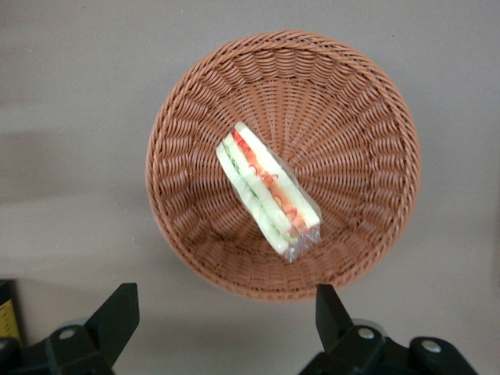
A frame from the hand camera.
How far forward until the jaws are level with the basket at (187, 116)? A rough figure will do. 19cm.
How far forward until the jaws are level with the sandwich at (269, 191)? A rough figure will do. 13cm.
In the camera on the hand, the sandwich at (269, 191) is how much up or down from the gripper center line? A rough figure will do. 3cm up.
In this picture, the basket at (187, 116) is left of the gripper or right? Left.
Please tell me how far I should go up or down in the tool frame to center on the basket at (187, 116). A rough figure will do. 10cm up.
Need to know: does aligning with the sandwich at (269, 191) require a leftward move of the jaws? No.
